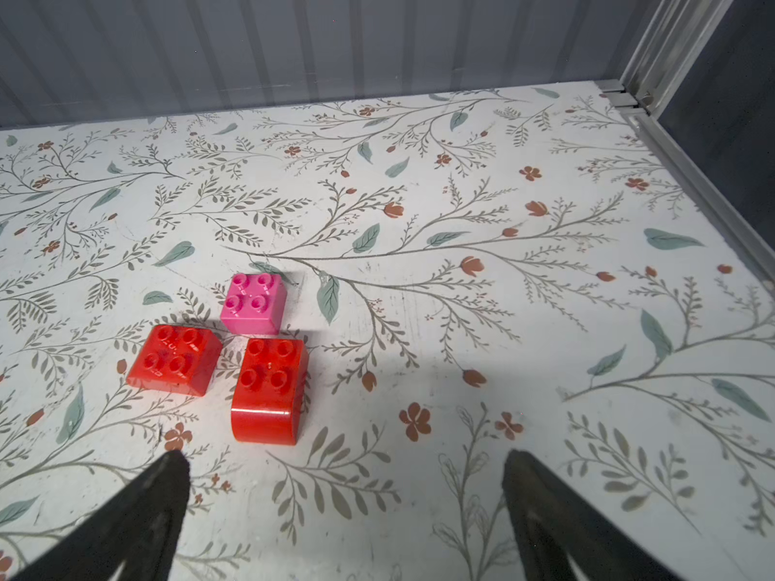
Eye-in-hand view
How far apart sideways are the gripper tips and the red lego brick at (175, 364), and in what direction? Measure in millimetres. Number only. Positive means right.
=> -98
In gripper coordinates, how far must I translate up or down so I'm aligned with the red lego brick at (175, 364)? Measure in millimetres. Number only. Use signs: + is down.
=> 30
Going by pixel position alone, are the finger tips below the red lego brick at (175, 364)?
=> yes
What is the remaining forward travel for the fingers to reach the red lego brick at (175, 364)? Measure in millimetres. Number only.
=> 81
